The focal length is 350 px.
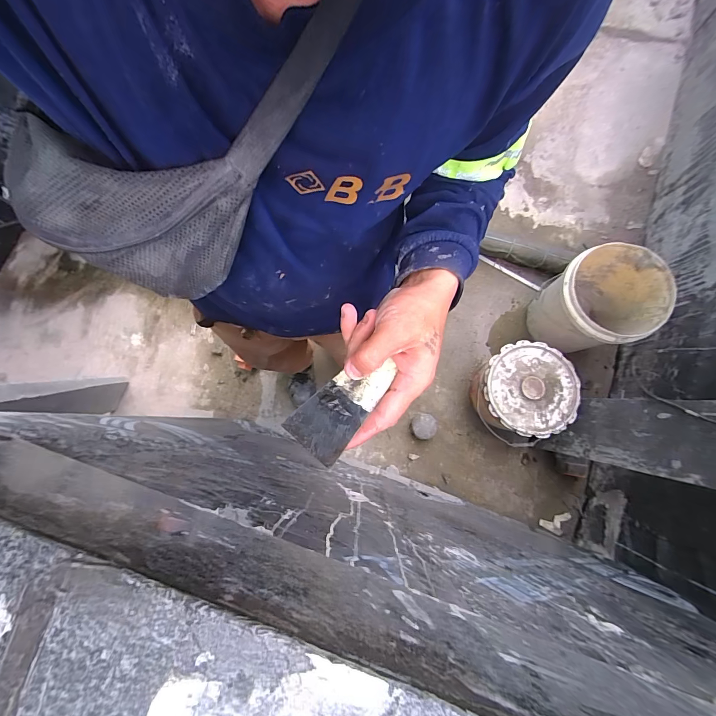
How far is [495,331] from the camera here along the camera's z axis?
4.639ft

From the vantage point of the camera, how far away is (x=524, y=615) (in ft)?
1.27

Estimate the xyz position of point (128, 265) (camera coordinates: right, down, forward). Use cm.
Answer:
(-19.7, -7.9, 29.7)

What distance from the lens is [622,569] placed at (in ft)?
3.05

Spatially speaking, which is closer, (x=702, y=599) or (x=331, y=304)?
(x=331, y=304)

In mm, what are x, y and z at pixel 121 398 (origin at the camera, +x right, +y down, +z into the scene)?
(-906, 154, 1326)

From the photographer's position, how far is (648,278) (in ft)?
3.81

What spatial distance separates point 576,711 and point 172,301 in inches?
61.71

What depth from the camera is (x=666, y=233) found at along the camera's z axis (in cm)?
134.8

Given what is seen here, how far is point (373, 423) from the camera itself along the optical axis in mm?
269

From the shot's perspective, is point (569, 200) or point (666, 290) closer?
point (666, 290)

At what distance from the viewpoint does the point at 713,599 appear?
2.459 ft

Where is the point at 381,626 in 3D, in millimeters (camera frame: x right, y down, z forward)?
(14, 163, 209)

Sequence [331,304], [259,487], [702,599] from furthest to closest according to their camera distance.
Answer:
[702,599] → [259,487] → [331,304]

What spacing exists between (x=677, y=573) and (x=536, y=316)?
856 mm

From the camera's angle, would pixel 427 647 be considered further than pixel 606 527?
No

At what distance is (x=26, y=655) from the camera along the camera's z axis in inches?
6.46

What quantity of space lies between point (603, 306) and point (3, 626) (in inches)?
63.88

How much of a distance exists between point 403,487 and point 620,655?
0.75 m

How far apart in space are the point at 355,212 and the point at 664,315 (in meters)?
1.21

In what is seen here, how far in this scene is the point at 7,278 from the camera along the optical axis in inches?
55.95

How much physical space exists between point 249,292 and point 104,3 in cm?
27.5

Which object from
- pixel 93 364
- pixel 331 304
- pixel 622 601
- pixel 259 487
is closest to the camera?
pixel 331 304
